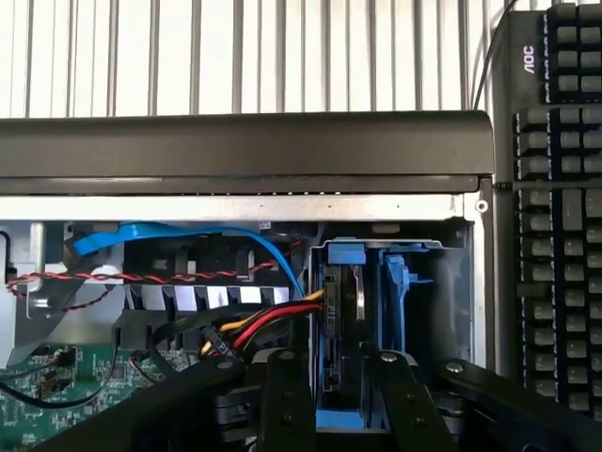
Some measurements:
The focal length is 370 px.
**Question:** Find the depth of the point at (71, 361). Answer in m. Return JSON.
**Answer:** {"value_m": 0.311}

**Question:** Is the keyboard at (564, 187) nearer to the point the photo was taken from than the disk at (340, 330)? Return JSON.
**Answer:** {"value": false}

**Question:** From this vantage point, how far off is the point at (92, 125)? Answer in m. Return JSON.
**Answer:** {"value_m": 0.162}

